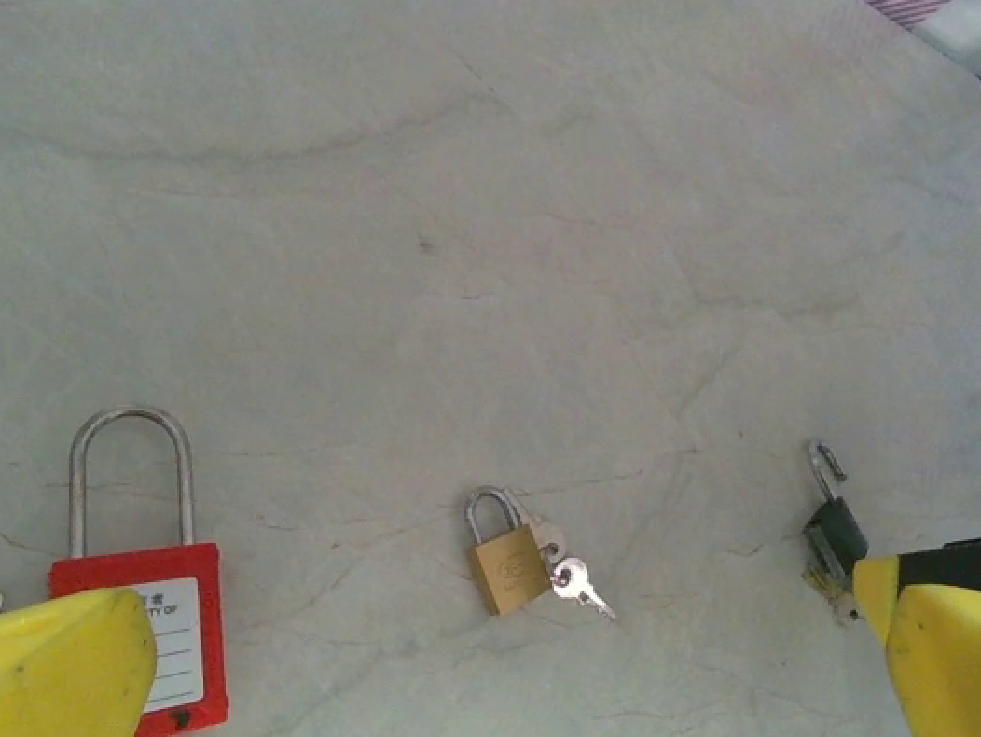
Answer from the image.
1. If the red padlock at (178, 583) and the small brass padlock at (510, 568) traded places in a tray, with the red padlock at (178, 583) moving to where the small brass padlock at (510, 568) is, which way in the image would the red padlock at (178, 583) move, right or left?
Right.
2. For a person facing the camera, which one is on their left, the red padlock at (178, 583) or the small key at (571, 577)?
The small key.
3. If the two objects were slid sideways until they lined up along the camera's line of sight, which would be blocked from view, the small key at (571, 577) or the red padlock at (178, 583)?
The small key.
